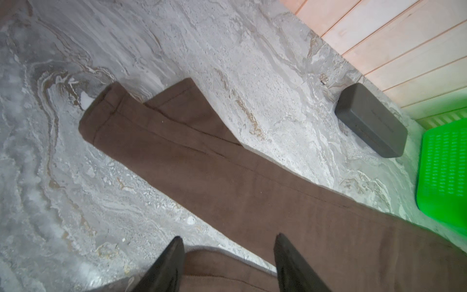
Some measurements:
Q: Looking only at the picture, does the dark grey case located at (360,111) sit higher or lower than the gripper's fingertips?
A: The dark grey case located at (360,111) is higher in the picture.
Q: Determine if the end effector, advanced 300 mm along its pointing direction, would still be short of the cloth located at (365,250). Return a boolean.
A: False
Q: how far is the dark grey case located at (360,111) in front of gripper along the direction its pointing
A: Along the gripper's pointing direction, the dark grey case lies ahead of the fingertips by 225 mm.
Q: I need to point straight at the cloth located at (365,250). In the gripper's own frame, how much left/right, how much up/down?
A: The sideways and vertical offset from the gripper's axis to the cloth located at (365,250) is 261 mm to the right and 208 mm down.
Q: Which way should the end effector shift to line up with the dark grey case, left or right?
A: Compared with the jaws, the dark grey case is off to the right.
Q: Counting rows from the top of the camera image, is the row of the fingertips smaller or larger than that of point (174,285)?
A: The row number is smaller for the fingertips.
